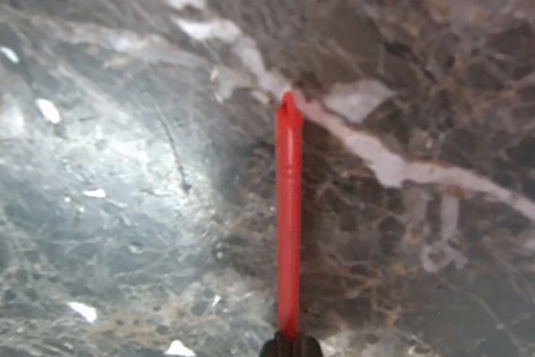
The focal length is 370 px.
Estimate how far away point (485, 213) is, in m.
0.085
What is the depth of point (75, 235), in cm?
9.3
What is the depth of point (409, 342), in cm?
10.2
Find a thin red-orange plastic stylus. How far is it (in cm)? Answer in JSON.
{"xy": [287, 117], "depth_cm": 7.6}
